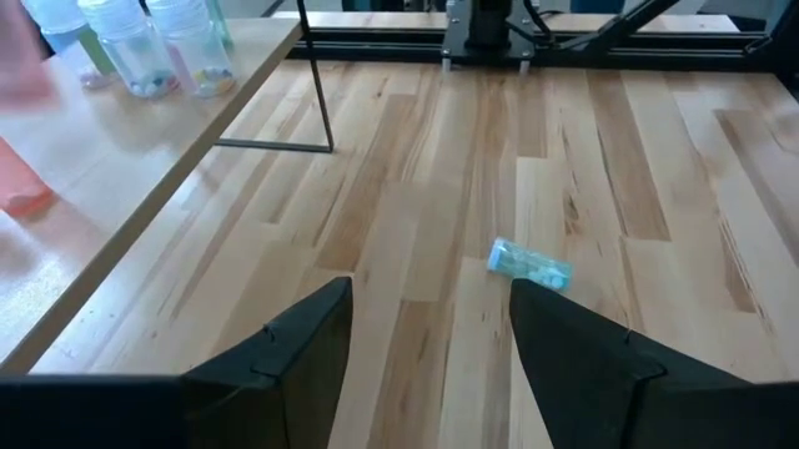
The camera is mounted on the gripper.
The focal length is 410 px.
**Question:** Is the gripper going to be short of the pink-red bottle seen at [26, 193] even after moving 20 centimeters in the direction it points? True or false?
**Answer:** false

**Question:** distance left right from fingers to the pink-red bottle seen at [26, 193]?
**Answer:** left by 205 millimeters

